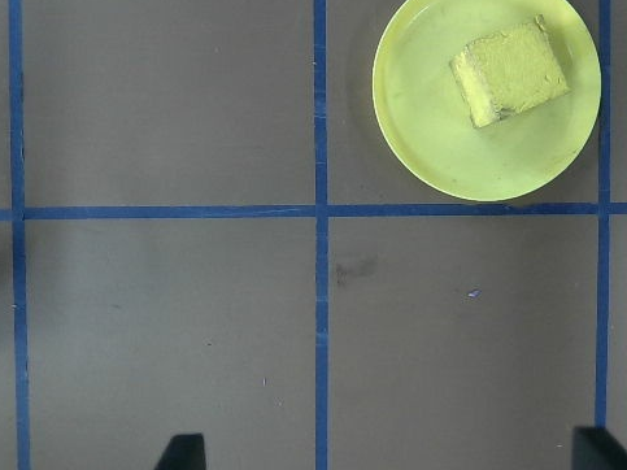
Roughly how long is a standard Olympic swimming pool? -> 50 metres
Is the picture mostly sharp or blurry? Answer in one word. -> Sharp
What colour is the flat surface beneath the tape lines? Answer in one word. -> Grey
Depth estimate for the point at <133, 379>, please. Use mm. -> roughly 501 mm
Which is further into the scene, the point at <388, 397> or the yellow block at <512, 70>? -> the point at <388, 397>
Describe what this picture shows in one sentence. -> A yellow block sits on a yellow-green plate on a grey surface marked into a grid with blue tape, with two dark gripper tips at the bottom edge.
Depth reading at the yellow plate at <414, 104> in mm? -> roughly 482 mm
